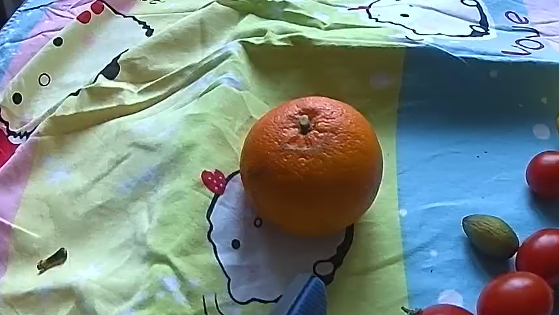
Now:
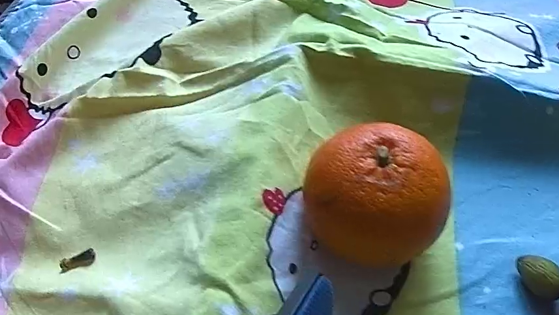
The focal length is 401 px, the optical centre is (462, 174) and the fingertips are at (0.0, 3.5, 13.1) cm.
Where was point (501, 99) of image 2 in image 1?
[441, 68]
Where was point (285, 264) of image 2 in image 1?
[227, 240]
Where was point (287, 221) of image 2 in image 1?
[229, 200]
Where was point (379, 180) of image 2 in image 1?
[300, 147]
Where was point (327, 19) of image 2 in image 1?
[271, 16]
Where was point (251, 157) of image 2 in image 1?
[193, 144]
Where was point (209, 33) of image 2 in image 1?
[161, 44]
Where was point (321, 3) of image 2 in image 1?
[264, 2]
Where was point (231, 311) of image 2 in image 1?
[171, 282]
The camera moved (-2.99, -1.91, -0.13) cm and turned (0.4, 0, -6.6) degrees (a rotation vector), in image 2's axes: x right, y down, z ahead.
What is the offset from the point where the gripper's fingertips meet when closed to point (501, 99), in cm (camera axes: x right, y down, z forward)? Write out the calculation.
In image 1: (441, 68)
Lens distortion: small
With the camera's turn undone = (441, 68) rotated by (-0.4, 0, 6.6) degrees = (453, 69)
Disparity in x = 453 - 501 = -48 px
Pixels from centre = 453 - 462 = -9 px
Depth = (focal length * move right - pixels from centre * move ahead) / disparity = (401 * (-2.99) - (-9) * (-0.13)) / (-48) = (-1198.99 - 1.17) / (-48) = -1200.16 / (-48) = 25.0 cm
Right of the camera = (x - centre x) * depth / focal length = (501 - 462) * 25.0 / 401 = 2.4 cm
Down from the camera = (y - centre y) * depth / focal length = (99 - 174) * 25.0 / 401 = -4.7 cm
Offset = (right, down, depth) - fingertips = (2.4, -4.7, 25.0) - (0.0, 3.5, 13.1) = (2.4, -8.2, 11.9) cm
Would the fingertips close on that exact spot? no
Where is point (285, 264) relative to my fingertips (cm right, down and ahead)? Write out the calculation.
In image 1: (227, 240)
Lens distortion: too large to triangulate
Depth by eye ~ 14.8 cm
Right of the camera ~ -7.2 cm
Down from the camera ~ 3.6 cm
Offset = (right, down, depth) - fingertips = (-7.2, 3.6, 14.8) - (0.0, 3.5, 13.1) = (-7.2, 0.1, 1.7) cm
Would the fingertips close on that exact spot? no
